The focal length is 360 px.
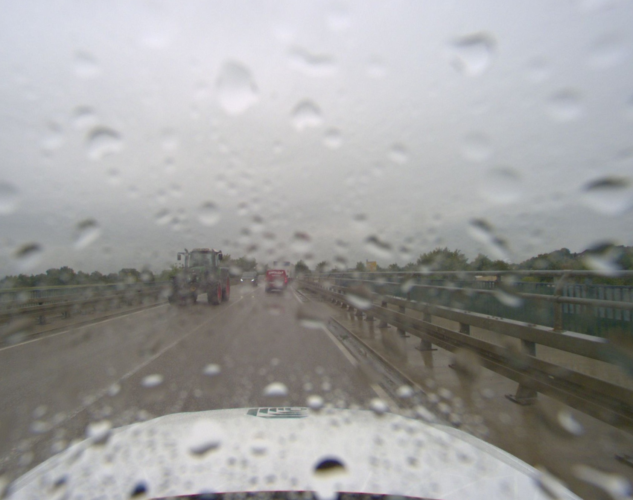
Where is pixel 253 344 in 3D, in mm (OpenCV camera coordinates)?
(-1332, 1927, 7349)

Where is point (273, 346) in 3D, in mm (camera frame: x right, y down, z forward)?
(-887, 1901, 7123)

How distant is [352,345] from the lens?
7.53 metres

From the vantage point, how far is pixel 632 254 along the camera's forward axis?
2162 inches

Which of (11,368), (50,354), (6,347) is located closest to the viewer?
(11,368)

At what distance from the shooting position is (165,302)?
1877cm

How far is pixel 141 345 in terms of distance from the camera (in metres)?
6.99

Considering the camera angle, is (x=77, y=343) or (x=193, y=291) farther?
(x=193, y=291)

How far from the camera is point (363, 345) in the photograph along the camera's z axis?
744 centimetres

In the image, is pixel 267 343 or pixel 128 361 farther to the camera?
pixel 267 343

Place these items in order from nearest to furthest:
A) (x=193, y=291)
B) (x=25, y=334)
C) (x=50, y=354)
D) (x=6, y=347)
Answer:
(x=50, y=354) → (x=6, y=347) → (x=25, y=334) → (x=193, y=291)

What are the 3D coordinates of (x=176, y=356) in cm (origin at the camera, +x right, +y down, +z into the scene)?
(-250, 187, 613)

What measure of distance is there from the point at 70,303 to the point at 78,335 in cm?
378

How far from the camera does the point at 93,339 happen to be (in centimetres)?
783

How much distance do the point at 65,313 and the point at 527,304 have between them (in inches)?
525

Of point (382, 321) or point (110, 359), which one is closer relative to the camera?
point (110, 359)

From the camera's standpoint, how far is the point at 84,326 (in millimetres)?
10011

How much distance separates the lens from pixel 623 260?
55342mm

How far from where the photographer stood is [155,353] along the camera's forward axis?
635 centimetres

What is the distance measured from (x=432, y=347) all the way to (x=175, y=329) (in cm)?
634

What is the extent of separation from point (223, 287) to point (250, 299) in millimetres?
2224

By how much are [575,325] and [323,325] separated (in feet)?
17.5

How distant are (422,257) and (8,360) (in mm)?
72235
